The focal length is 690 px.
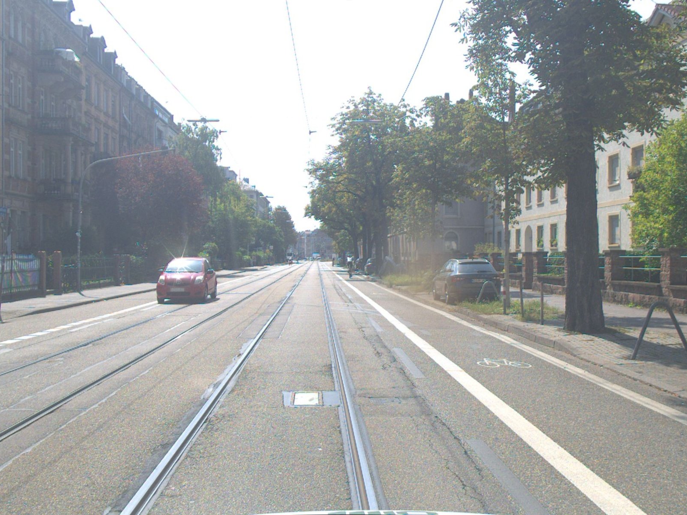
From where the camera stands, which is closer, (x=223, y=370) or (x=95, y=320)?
(x=223, y=370)

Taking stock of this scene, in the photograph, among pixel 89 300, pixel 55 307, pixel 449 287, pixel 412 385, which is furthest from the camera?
pixel 89 300

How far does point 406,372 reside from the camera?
9.25 m

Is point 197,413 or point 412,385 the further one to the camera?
point 412,385

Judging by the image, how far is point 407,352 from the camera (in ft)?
37.2

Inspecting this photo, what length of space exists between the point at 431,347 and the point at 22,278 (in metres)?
18.9

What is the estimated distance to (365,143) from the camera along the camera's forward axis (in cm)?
5331

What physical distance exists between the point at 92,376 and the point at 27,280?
743 inches

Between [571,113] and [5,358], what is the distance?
10331 millimetres

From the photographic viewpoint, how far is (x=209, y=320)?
17243mm

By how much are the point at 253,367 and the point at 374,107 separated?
148 feet

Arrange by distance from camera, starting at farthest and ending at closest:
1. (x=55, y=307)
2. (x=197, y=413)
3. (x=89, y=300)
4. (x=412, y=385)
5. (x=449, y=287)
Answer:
(x=89, y=300)
(x=449, y=287)
(x=55, y=307)
(x=412, y=385)
(x=197, y=413)

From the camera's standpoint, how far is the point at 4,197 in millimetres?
36455

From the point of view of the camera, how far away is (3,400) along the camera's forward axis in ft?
24.0

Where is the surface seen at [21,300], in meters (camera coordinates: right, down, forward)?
(-11.54, 1.47, 24.87)

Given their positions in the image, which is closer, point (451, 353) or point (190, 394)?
point (190, 394)

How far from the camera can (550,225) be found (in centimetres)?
4544

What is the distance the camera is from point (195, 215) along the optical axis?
47.9 meters

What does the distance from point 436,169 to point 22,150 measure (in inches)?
951

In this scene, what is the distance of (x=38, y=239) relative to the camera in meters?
41.3

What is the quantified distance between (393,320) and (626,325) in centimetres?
532

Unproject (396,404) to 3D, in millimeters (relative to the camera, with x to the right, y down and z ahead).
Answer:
(548, 1465, 7249)

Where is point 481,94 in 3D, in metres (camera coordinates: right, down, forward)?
(4.03, -4.54, 20.16)
